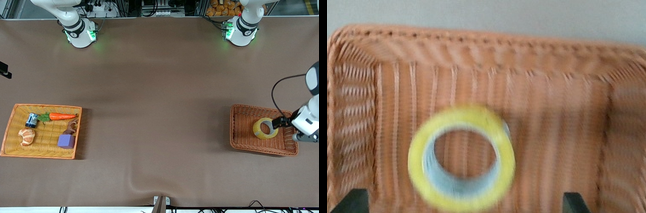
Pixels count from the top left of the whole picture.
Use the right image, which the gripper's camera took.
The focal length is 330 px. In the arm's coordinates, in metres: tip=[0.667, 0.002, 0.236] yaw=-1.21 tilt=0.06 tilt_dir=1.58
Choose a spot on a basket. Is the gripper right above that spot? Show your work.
Basket: at (493, 39)
Spot straight below the gripper: (487, 133)
Gap right in the image ≈ 0.008 m
Gap up in the image ≈ 0.095 m
Image right, in the arm's axes = (cos(yaw), sin(yaw)) = (cos(-1.21), sin(-1.21)) = (0.353, -0.936)
Image up, in the arm's axes = (-sin(yaw), cos(yaw)) = (0.936, 0.353)
Move = gap right × image right + gap up × image up = 0.008 × (0.353, -0.936) + 0.095 × (0.936, 0.353) = (0.092, 0.026) m
Goal = tip + move = (0.667, 0.002) + (0.092, 0.026) = (0.759, 0.028) m
Distance to move = √(0.092² + 0.026²) = 0.096 m
Lined up (within 0.02 m)? 0.096 ≥ 0.02, so no
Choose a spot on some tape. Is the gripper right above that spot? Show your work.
Tape: at (459, 198)
Spot straight below the gripper: (487, 133)
Gap right in the image ≈ -0.032 m
Gap up in the image ≈ -0.073 m
Image right, in the arm's axes = (cos(yaw), sin(yaw)) = (cos(-1.21), sin(-1.21)) = (0.353, -0.936)
Image up, in the arm's axes = (-sin(yaw), cos(yaw)) = (0.936, 0.353)
Move = gap right × image right + gap up × image up = -0.032 × (0.353, -0.936) + (-0.073) × (0.936, 0.353) = (-0.080, 0.004) m
Goal = tip + move = (0.667, 0.002) + (-0.080, 0.004) = (0.587, 0.006) m
Distance to move = √((-0.080)² + 0.004²) = 0.080 m
Lined up (within 0.02 m)? 0.080 ≥ 0.02, so no
